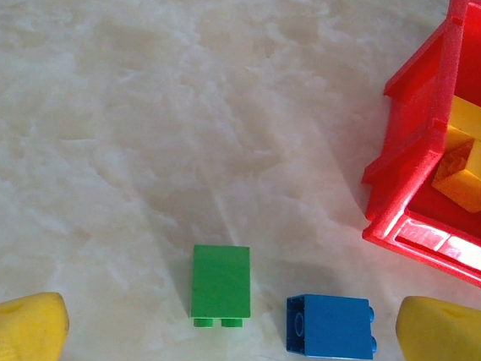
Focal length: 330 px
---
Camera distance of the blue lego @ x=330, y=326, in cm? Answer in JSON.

{"estimate_cm": 17.8}

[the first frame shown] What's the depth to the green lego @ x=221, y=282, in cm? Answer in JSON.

{"estimate_cm": 17.6}

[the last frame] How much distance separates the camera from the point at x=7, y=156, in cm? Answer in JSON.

{"estimate_cm": 21.2}

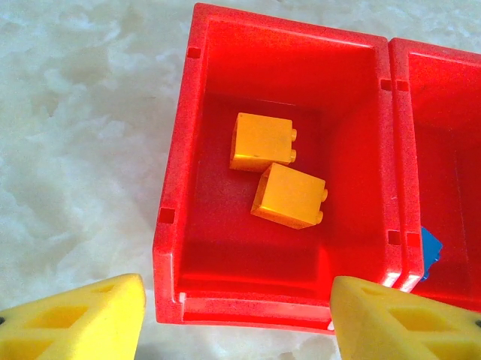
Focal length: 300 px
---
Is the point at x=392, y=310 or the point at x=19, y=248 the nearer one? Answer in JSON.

{"estimate": "point at x=392, y=310"}

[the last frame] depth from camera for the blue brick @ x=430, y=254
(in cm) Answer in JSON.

{"estimate_cm": 19.3}

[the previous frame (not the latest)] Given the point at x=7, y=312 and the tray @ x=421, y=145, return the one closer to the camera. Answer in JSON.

{"estimate": "point at x=7, y=312"}

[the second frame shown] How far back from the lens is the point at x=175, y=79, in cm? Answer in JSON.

{"estimate_cm": 24.2}

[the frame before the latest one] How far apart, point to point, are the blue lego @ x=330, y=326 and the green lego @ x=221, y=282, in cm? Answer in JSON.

{"estimate_cm": 6.4}

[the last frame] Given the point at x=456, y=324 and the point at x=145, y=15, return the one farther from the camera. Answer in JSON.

{"estimate": "point at x=145, y=15"}

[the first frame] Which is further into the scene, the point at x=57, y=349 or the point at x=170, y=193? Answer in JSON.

{"estimate": "point at x=170, y=193"}

